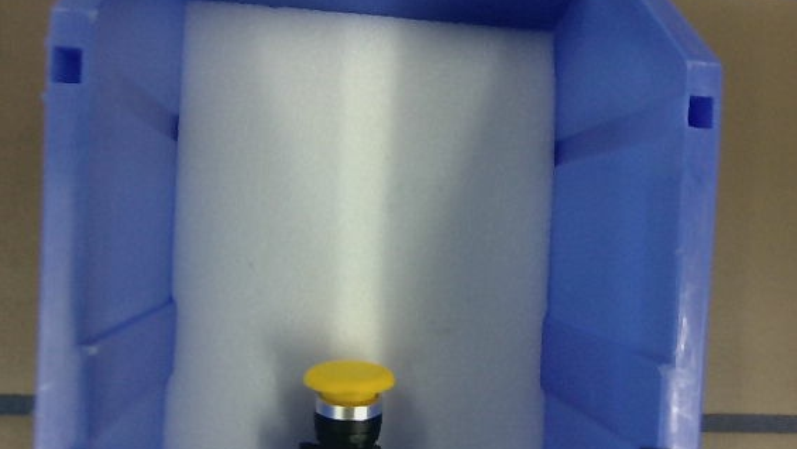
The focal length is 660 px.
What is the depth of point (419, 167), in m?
0.31
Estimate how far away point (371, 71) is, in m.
0.31
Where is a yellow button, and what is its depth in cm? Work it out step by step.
Pixel: (346, 383)
Endpoints: (305, 383), (394, 383)
Apparent size = 394 - 305 = 89 px
Physical size: about 3.8 cm
Distance from the camera = focal length * physical size / apparent size = 660 * 3.8 / 89 = 28.2 cm
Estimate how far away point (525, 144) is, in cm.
31.2
